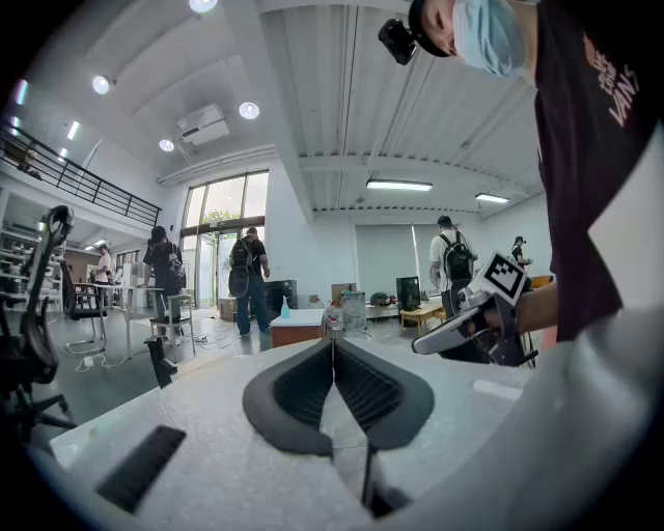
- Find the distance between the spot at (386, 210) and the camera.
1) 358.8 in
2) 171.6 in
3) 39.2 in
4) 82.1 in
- 2
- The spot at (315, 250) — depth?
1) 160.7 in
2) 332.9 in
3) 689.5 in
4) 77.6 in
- 1
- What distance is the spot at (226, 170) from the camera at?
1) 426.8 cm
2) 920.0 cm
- 1
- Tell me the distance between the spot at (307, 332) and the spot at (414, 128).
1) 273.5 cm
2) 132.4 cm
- 1
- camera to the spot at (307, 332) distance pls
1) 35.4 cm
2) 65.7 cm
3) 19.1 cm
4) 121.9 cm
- 4
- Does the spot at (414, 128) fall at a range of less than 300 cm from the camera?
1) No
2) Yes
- 2
